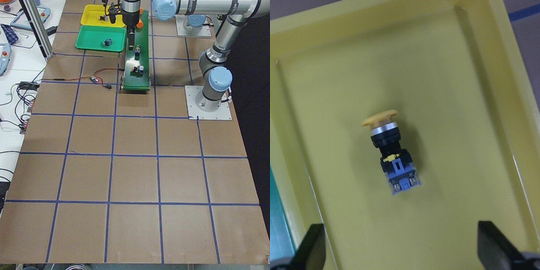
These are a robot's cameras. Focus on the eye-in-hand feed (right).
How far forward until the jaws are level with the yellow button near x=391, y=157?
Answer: 0.089 m
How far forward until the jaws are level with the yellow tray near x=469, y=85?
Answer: 0.141 m
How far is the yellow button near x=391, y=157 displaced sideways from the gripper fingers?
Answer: 0.002 m left
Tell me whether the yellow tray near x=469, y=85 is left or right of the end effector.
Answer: right
